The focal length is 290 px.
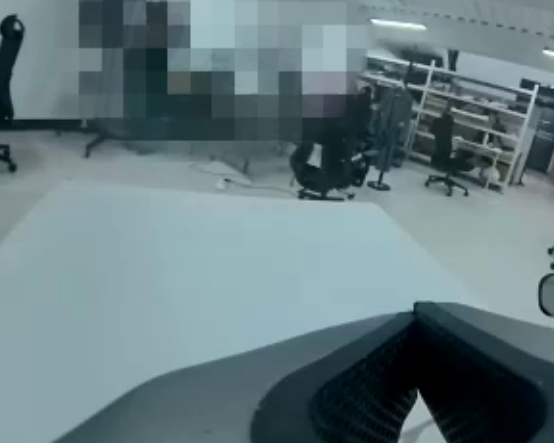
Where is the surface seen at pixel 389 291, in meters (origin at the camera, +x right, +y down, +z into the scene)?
(0.188, 0.131, 0.493)

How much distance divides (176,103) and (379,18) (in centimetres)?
352.0

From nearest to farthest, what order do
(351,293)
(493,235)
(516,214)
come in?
(351,293), (493,235), (516,214)

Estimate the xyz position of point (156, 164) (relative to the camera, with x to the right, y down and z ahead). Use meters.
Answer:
(-1.118, -0.477, 2.788)

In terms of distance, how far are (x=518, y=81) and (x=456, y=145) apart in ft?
4.818

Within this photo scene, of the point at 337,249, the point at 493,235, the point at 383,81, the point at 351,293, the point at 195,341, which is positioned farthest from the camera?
the point at 383,81

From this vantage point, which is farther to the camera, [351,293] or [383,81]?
[383,81]

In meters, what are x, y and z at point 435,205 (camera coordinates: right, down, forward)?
(1.706, -0.127, 2.874)

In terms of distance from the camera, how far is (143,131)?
3.029 meters

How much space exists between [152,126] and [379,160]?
2.432 m

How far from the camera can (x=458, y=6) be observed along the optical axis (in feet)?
9.245

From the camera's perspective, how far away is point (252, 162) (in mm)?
3281

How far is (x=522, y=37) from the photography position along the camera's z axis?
262.8 cm

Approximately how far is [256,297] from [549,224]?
152.97 inches

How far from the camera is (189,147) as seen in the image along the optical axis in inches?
132.77

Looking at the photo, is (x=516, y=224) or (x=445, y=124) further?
(x=445, y=124)

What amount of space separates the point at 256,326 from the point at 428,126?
15.317 ft

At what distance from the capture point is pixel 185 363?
0.354 meters

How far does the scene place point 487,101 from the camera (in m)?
3.278

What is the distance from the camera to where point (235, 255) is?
0.559 m

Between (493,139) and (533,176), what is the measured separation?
44.64 inches

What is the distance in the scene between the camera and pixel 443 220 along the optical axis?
98.64 inches

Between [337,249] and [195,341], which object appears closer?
[195,341]
